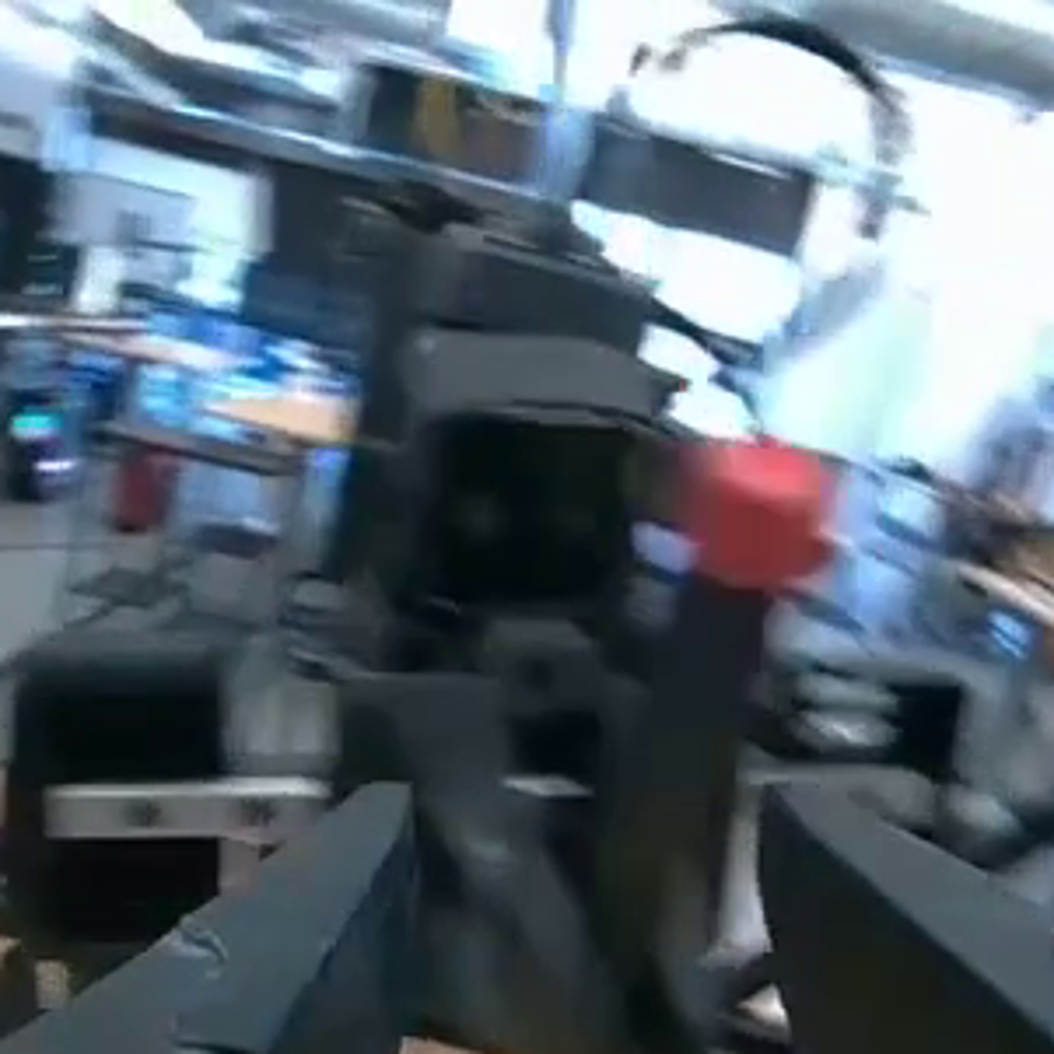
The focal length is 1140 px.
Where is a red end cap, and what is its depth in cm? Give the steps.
Location: (758, 537)
Edges: (688, 516), (828, 516)
Size in the image = 828 - 688 = 140 px
True size ≈ 1.3 cm
Distance = focal length × true size / size in the image = 1140 × 1.3 / 140 = 10.6 cm
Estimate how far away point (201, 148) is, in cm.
510.6
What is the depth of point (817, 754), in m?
0.231
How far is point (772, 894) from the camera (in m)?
0.102
